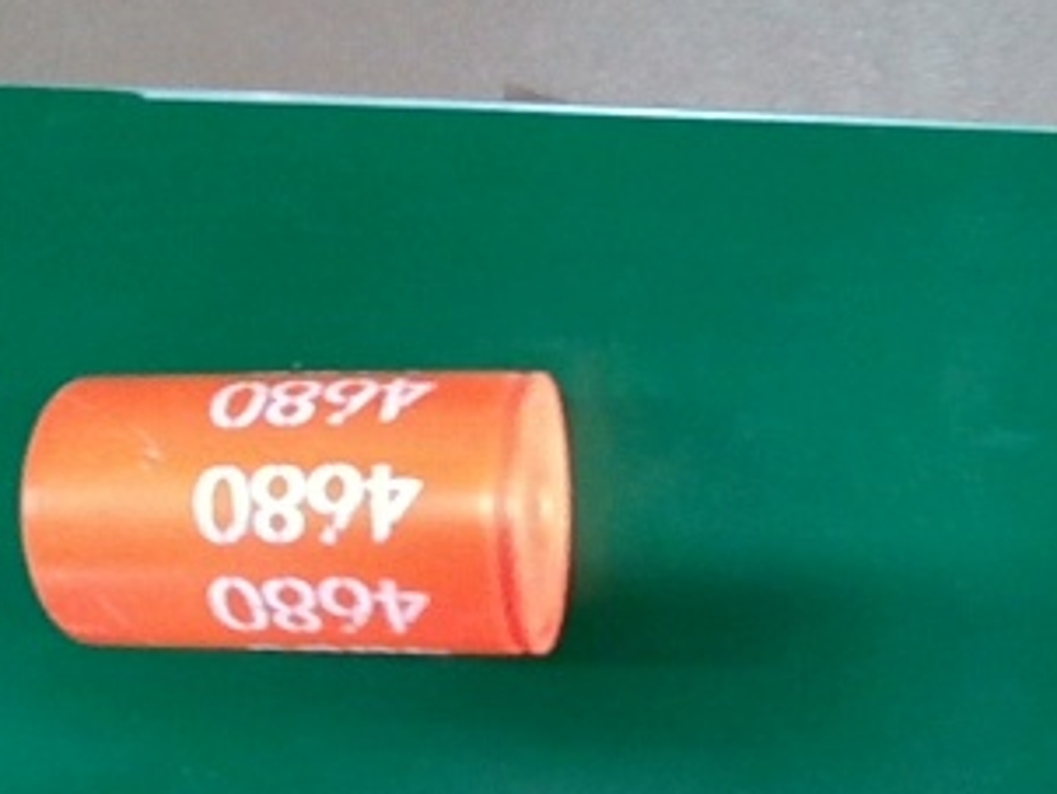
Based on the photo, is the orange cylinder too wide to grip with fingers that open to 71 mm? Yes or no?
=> No
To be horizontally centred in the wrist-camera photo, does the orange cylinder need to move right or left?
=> Right
